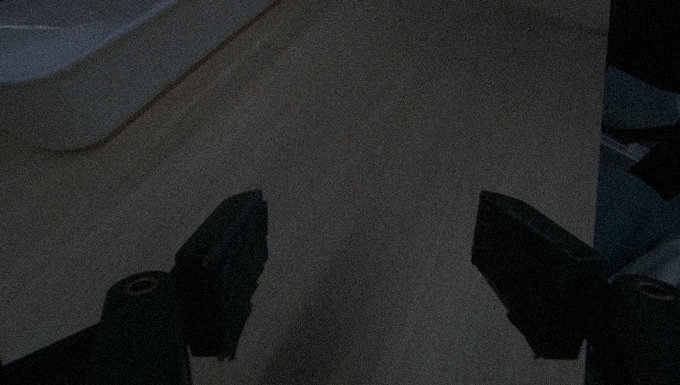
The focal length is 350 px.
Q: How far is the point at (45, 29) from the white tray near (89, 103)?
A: 10.0 centimetres
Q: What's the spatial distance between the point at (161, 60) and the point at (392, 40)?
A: 16.3 centimetres
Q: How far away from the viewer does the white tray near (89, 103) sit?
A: 14.8 centimetres
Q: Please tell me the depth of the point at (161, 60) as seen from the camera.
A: 17.0 centimetres
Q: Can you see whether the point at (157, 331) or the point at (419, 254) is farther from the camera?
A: the point at (419, 254)
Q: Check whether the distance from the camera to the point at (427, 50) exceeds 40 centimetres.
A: no
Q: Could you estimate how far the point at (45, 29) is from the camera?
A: 20.1 centimetres
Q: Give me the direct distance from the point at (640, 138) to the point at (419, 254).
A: 148.1 centimetres
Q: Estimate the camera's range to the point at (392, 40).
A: 25.9 centimetres
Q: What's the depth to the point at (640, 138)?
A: 121.6 centimetres
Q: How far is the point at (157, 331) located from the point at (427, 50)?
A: 26.1 centimetres
